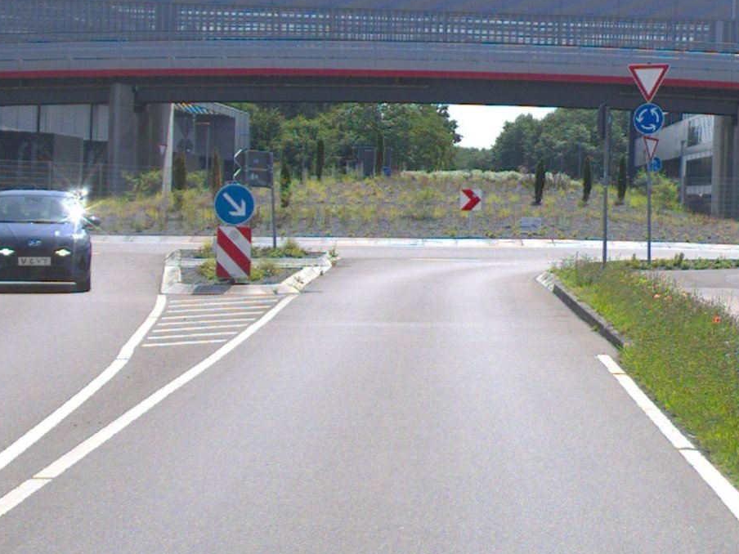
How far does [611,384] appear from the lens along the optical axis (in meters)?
21.7

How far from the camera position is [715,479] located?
14.7 meters

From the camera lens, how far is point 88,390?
21147 mm

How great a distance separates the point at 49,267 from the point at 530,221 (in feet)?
93.6

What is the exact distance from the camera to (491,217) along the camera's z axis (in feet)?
227

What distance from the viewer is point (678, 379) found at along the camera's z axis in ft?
70.5

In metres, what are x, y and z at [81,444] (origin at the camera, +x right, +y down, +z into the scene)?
(-1.69, 0.98, 16.57)

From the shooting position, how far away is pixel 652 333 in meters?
25.7

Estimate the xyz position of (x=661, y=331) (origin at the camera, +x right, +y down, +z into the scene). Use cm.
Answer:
(282, 53, 2696)

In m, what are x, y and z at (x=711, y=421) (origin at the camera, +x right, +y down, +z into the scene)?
(2.20, 0.92, 17.94)

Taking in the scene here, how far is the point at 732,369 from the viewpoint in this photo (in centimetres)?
2164

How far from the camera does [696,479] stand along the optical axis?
14.6 metres

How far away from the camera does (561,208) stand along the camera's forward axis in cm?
7165
